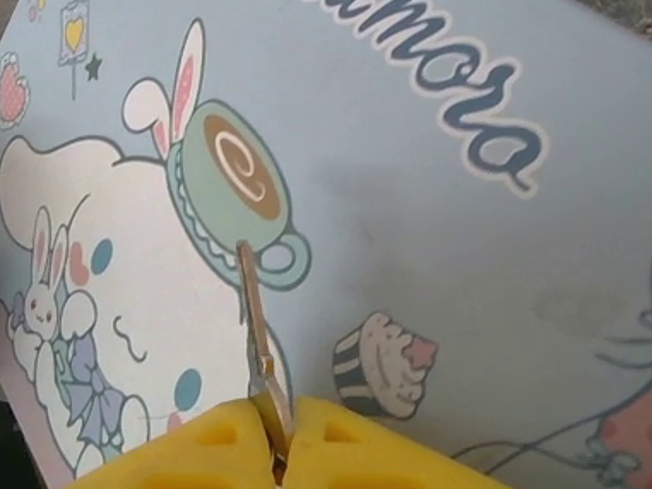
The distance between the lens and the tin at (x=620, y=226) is 7.8 cm.
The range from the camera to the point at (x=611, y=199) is 7.8 cm.
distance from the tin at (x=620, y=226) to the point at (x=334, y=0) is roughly 5.3 cm
